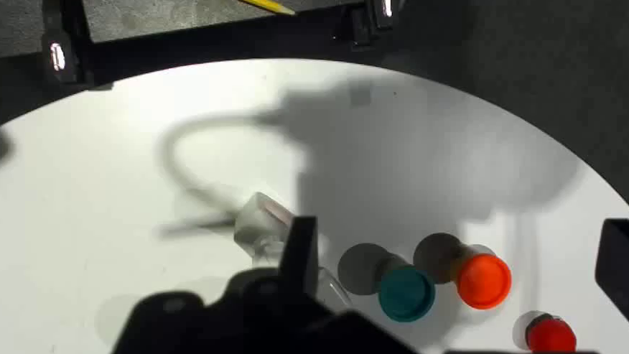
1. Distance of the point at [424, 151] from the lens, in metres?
Around 0.488 metres.
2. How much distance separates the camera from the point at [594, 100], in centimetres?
Around 125.0 centimetres.
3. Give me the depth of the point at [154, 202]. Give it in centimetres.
Around 47.4 centimetres.
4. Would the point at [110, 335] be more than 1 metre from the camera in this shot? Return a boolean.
False
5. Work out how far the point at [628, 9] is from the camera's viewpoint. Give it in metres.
Around 1.216 metres.
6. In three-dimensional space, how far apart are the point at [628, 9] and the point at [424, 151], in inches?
Around 41.6 inches.
